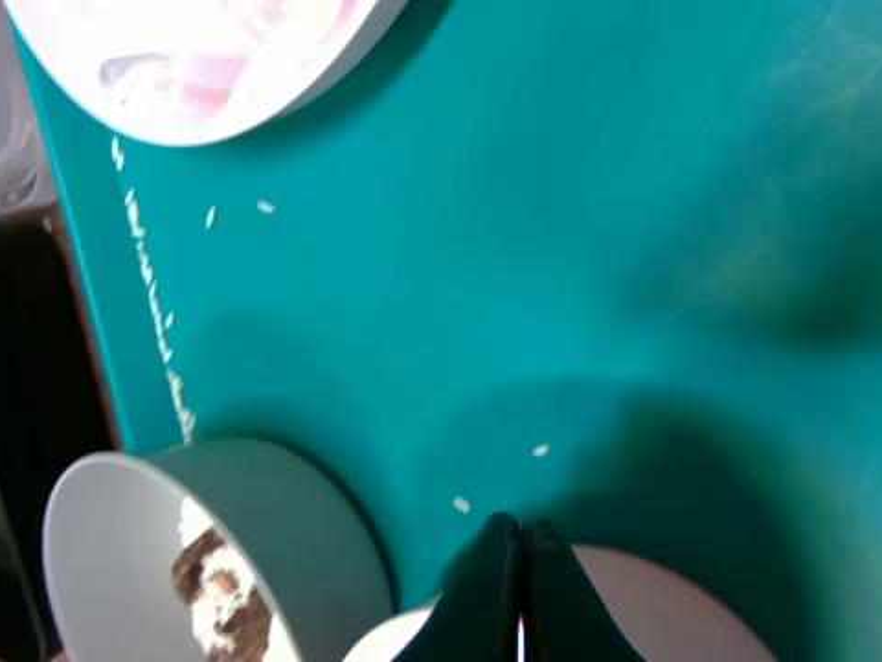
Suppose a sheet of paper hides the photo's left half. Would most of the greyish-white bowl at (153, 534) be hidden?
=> yes
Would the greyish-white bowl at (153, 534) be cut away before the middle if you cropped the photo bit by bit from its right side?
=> no
